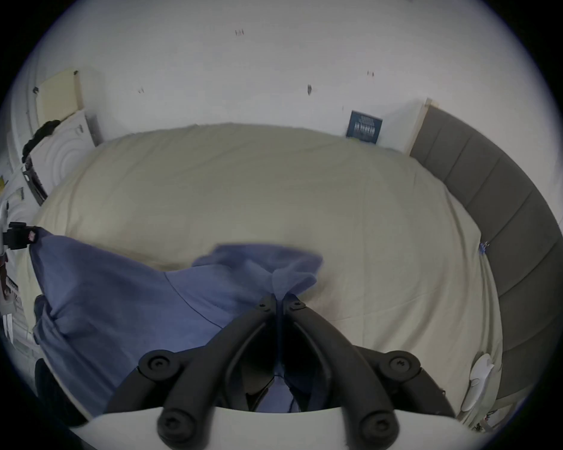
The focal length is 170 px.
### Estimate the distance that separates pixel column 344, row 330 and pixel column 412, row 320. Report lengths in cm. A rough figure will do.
13 cm.

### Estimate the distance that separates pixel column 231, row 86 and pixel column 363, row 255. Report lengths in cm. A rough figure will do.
88 cm.

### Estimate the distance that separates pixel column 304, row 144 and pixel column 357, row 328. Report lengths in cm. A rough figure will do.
55 cm.

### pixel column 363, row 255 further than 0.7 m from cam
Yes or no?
No.

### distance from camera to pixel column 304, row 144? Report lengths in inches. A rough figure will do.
21 in.

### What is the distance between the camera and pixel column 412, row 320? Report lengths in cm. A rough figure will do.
19 cm.

